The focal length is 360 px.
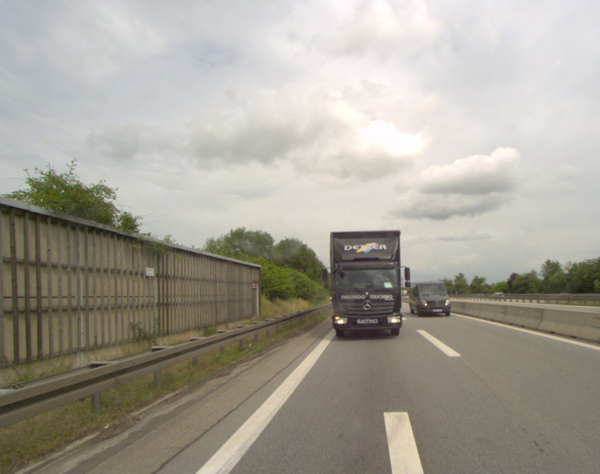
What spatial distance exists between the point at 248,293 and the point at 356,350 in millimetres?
7995

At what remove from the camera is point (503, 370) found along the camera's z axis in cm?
634

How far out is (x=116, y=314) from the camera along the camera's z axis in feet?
28.2

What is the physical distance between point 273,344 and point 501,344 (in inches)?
285

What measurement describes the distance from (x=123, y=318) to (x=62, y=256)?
205 centimetres

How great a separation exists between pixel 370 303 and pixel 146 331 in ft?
20.4

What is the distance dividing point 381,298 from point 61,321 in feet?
25.9

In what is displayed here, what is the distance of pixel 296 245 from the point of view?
58961 millimetres

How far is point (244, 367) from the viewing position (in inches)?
332

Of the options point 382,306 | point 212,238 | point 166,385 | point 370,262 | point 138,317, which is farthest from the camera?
point 212,238

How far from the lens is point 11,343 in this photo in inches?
245

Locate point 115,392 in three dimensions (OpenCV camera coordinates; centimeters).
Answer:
(-221, 193, 464)

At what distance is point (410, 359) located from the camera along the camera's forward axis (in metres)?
8.06

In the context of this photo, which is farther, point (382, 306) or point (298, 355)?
point (382, 306)

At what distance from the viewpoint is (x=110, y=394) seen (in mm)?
4558

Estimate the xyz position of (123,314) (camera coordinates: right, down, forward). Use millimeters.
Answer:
(-3828, 1801, 8769)

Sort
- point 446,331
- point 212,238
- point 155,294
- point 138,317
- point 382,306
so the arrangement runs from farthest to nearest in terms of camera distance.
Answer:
point 212,238 → point 446,331 → point 382,306 → point 155,294 → point 138,317

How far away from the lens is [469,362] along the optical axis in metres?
7.24

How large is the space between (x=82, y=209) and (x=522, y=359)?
9.53m

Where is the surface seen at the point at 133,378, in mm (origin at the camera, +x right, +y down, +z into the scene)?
(-2181, 1937, 5107)

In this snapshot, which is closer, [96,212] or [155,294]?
[96,212]

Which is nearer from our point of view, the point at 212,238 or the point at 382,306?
the point at 382,306

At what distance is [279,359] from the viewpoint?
920cm
